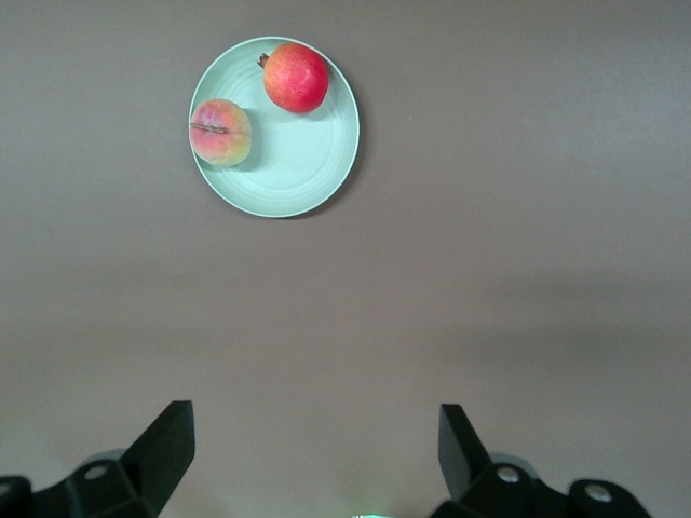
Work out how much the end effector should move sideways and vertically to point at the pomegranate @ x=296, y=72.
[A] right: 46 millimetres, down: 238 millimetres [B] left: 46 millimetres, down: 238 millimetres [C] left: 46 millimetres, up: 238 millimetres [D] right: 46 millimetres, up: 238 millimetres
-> C
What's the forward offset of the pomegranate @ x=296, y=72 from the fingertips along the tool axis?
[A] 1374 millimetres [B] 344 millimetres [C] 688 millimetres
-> B
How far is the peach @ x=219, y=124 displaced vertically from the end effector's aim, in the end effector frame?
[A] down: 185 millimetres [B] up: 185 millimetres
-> B
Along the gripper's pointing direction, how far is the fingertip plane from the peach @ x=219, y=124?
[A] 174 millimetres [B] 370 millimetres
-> B
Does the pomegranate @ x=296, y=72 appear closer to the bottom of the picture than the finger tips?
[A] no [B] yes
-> A
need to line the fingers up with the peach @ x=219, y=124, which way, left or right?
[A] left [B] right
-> A
